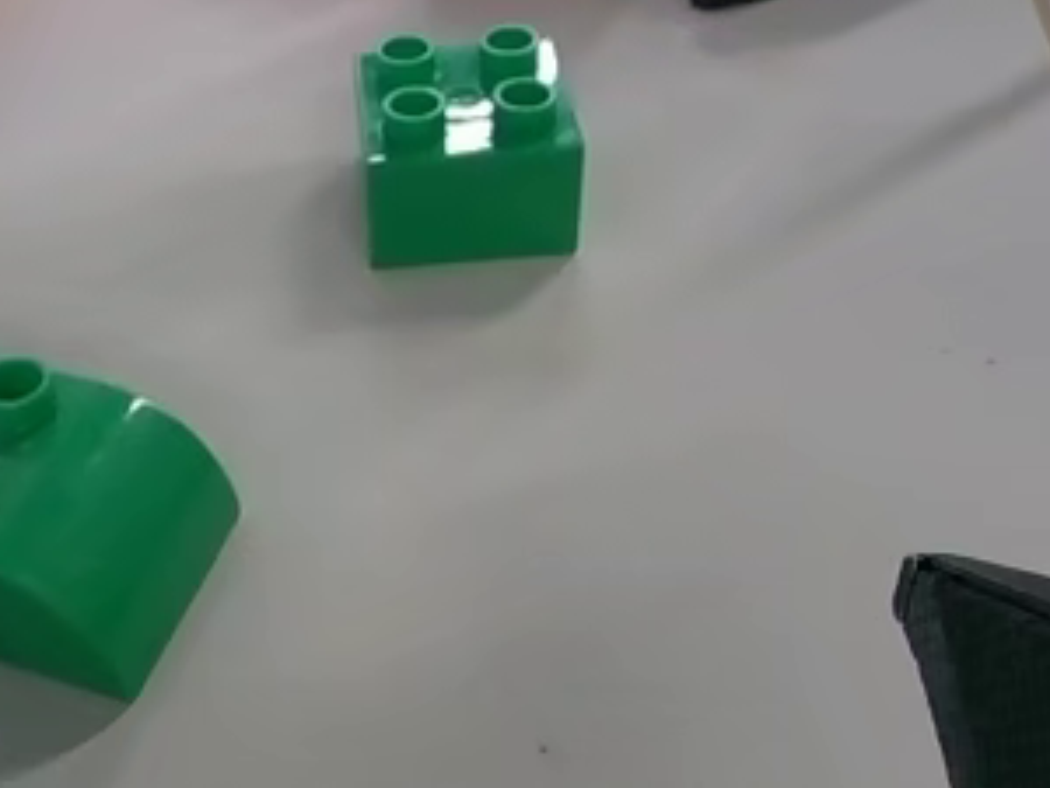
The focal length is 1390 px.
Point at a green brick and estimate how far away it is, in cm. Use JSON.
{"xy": [474, 148], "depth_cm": 19.3}
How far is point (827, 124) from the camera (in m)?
0.21
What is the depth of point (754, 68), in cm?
22.8
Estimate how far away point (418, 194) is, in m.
0.20
